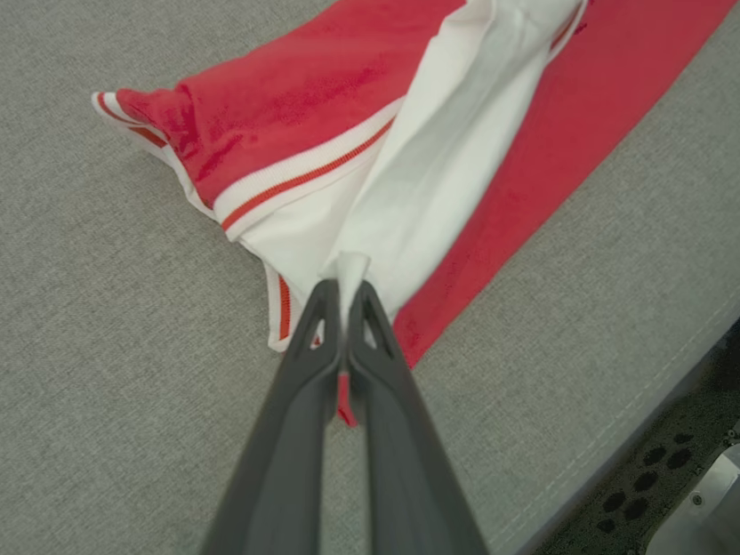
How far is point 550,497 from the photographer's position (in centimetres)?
18.6

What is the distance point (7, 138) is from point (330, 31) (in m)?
0.167

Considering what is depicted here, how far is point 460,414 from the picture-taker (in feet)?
0.609

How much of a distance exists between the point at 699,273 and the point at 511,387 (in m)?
0.108

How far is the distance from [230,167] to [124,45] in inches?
4.51

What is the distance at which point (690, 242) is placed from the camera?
0.710ft

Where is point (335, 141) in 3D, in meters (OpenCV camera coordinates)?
(-0.014, -0.056, 0.177)

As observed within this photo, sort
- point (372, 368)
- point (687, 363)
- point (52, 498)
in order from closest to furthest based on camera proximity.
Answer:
1. point (372, 368)
2. point (52, 498)
3. point (687, 363)

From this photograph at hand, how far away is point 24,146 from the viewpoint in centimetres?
19.3

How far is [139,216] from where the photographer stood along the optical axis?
18.6cm

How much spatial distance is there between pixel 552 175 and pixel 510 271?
0.168 ft

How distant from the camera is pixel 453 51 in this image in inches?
5.09

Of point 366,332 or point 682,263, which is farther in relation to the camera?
point 682,263

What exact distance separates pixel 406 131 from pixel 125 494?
0.557 feet

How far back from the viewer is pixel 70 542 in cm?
15.6

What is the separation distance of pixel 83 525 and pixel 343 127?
190 mm

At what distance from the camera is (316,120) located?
18.1cm

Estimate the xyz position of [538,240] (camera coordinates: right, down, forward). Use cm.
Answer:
(7.6, -1.7, 20.4)

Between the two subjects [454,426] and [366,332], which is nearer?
[366,332]

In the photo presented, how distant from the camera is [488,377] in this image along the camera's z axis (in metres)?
0.190

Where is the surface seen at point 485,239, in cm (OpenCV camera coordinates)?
(5.1, -1.7, 19.8)

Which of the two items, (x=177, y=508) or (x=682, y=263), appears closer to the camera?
(x=177, y=508)

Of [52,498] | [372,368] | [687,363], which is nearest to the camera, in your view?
[372,368]
